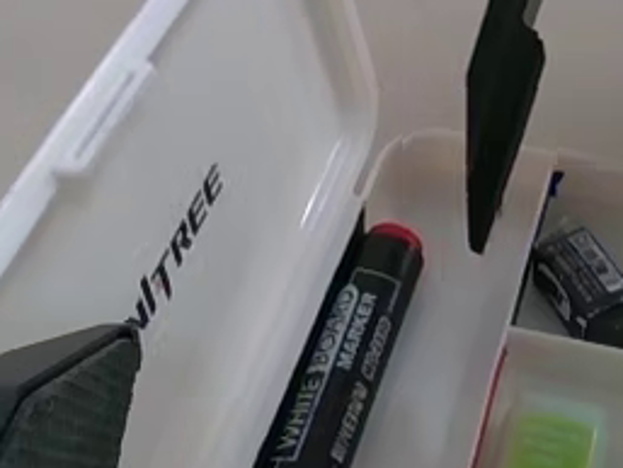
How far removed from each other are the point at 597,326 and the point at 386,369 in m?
0.05

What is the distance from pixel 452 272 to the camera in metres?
0.24

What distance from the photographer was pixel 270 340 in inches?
8.50

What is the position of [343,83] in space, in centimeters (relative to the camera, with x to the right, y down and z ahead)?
(0.8, -3.8, 24.5)

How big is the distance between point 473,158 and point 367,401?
0.06 metres

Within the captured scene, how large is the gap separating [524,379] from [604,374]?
1.8 centimetres

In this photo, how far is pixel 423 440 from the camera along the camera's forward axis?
216 millimetres

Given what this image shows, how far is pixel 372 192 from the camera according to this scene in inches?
10.21

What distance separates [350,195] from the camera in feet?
0.80

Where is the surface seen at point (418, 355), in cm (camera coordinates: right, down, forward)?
(2.6, 3.0, 23.0)

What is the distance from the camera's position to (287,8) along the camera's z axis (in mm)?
219

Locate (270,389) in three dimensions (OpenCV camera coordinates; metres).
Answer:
(-0.009, 0.034, 0.211)

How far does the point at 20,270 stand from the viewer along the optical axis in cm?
14.1

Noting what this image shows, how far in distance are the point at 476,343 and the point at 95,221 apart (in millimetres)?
105

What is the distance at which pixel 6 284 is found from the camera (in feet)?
0.45

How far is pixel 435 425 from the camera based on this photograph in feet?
0.71
